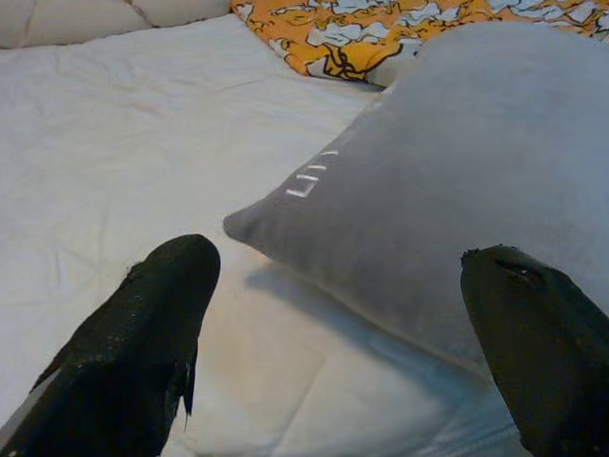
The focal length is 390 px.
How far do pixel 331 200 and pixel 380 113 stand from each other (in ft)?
0.286

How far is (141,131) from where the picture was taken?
0.583 meters

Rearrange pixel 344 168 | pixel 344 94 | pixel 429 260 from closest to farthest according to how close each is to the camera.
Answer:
1. pixel 429 260
2. pixel 344 168
3. pixel 344 94

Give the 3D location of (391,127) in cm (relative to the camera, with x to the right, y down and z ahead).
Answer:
(5.6, -7.0, 26.6)

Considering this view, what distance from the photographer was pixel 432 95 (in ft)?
0.921

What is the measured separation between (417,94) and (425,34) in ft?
2.116

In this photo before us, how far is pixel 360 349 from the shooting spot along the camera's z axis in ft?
0.957

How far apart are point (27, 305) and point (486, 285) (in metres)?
0.381

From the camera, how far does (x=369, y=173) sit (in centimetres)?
24.5

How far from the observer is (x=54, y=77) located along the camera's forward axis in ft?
2.570

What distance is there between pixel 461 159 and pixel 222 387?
224 millimetres

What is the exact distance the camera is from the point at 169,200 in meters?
0.445

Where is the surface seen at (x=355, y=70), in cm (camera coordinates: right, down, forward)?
(7.6, -26.5, 64.5)

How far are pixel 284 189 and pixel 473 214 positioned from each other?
12.3 centimetres

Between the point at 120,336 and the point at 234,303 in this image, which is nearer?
the point at 120,336

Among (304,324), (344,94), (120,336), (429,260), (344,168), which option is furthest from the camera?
(344,94)

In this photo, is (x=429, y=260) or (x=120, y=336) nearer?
(x=120, y=336)

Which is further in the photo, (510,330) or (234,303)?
(234,303)

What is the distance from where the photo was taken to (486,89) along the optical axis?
0.278 m

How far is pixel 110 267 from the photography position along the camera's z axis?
0.368 m

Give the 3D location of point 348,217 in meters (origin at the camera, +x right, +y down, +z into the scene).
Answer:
(0.024, -0.008, 0.238)

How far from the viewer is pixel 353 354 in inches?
11.43

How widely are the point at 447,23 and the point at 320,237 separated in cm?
84.3
